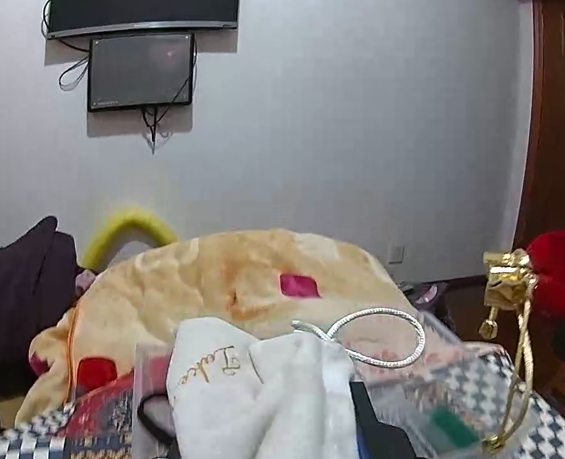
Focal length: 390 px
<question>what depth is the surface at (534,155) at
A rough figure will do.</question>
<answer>198 centimetres.</answer>
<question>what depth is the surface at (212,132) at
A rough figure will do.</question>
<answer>153 centimetres.</answer>
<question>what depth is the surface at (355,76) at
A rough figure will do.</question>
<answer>166 centimetres.</answer>
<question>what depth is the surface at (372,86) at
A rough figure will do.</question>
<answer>170 centimetres.</answer>
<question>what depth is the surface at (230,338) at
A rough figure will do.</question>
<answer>11 centimetres.</answer>
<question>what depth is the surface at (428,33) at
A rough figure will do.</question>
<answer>171 centimetres.</answer>
